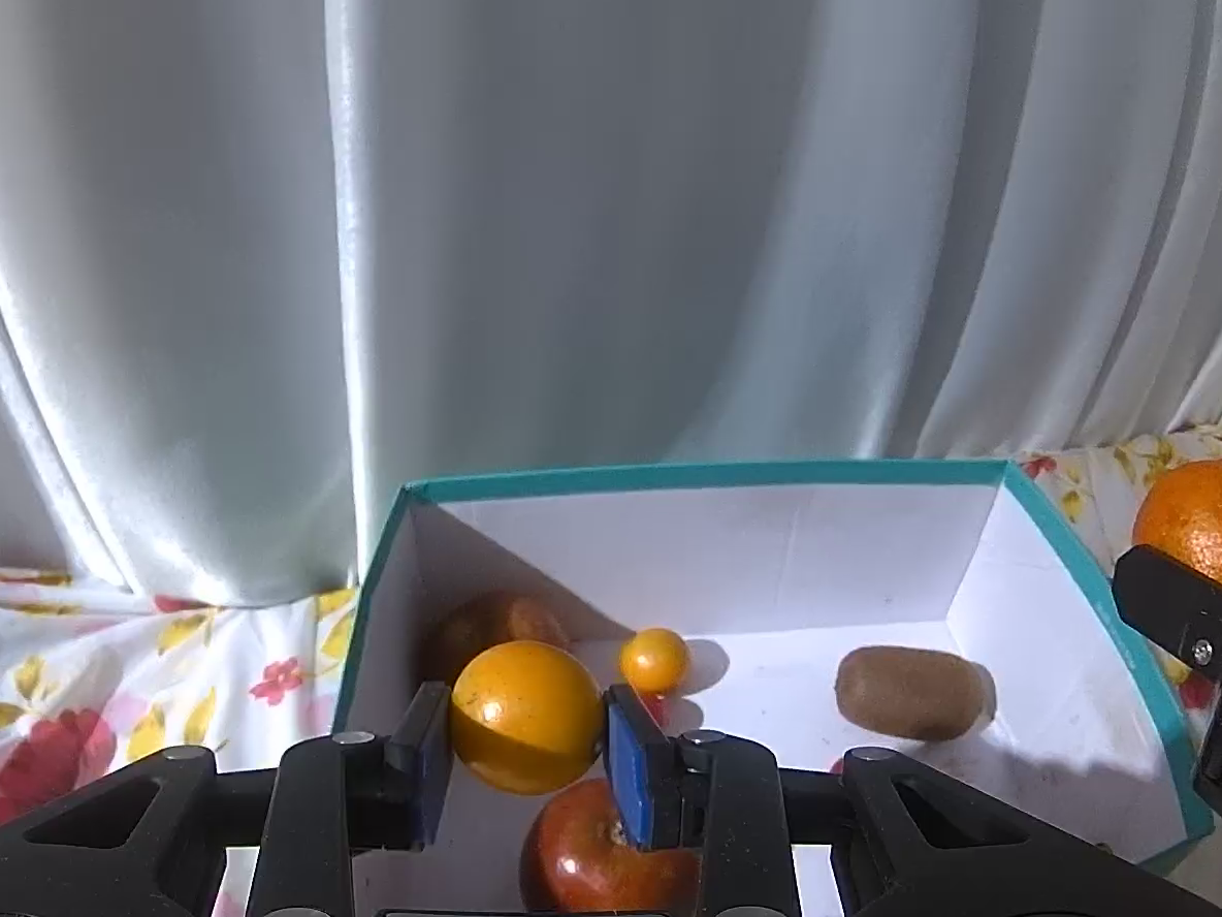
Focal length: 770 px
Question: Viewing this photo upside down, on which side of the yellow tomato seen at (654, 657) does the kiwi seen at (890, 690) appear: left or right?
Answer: left

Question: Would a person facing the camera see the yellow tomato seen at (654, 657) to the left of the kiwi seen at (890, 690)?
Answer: no

